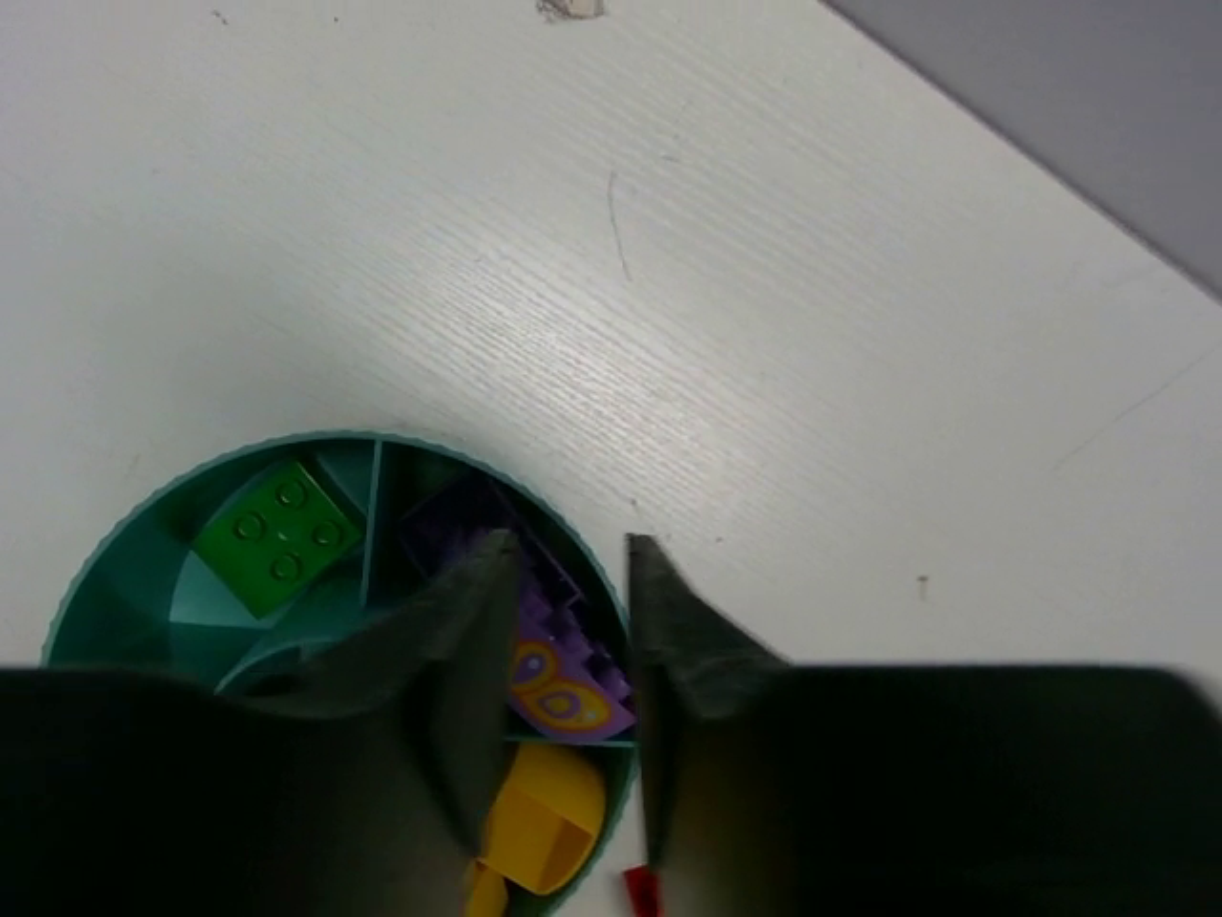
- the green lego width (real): 4.2 centimeters.
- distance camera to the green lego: 22.7 centimeters.
